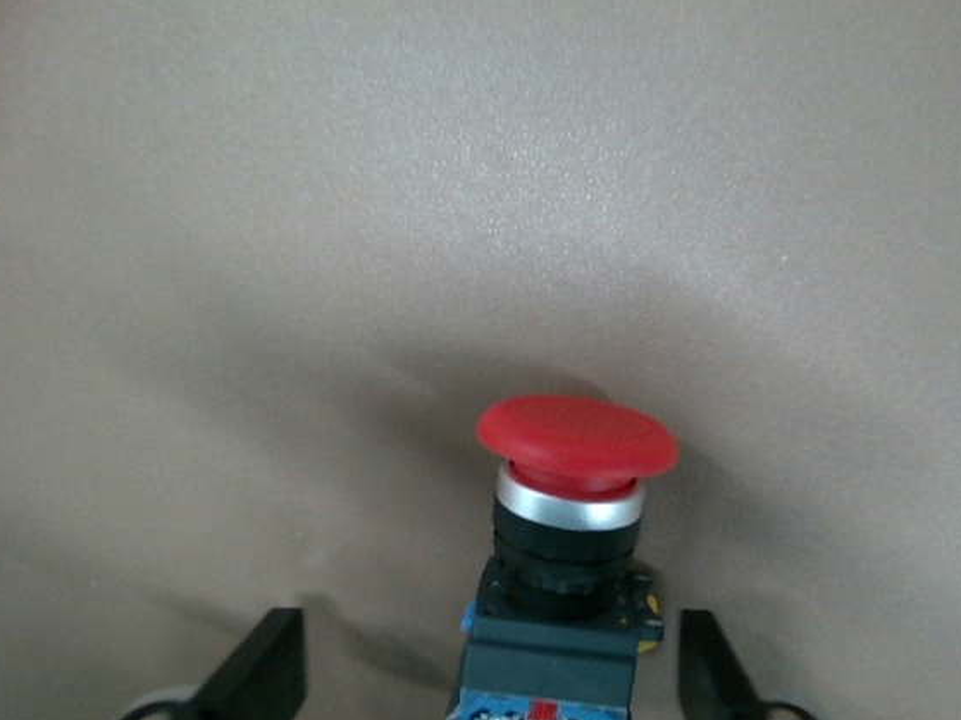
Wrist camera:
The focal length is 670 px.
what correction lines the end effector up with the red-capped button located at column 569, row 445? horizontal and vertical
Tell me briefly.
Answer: Roughly 1.7 centimeters to the right and 5.3 centimeters up.
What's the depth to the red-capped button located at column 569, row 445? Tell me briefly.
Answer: About 12.1 centimeters from the camera.
